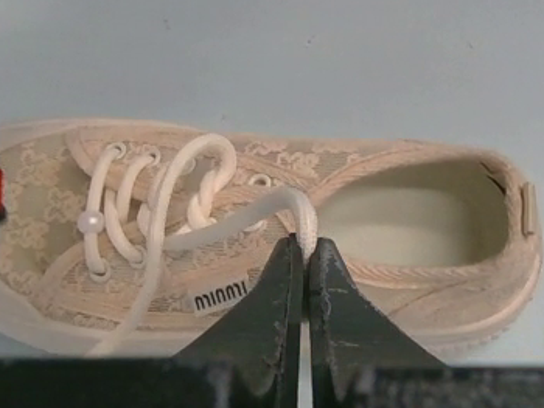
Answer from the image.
| closer: the surface at (258, 34) or the surface at (5, 182) | the surface at (5, 182) |
| lens-to-surface at (533, 284) distance | 0.211 metres |
| depth at the surface at (448, 221) | 0.224 metres |
| est. distance the surface at (448, 221) to the surface at (5, 182) | 0.171 metres |
